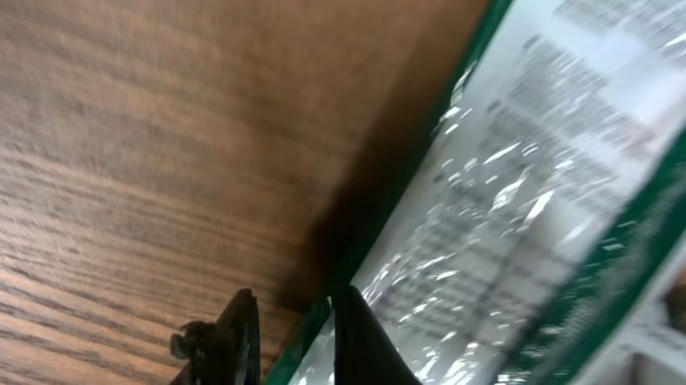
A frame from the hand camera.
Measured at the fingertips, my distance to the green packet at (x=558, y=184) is 3 inches.
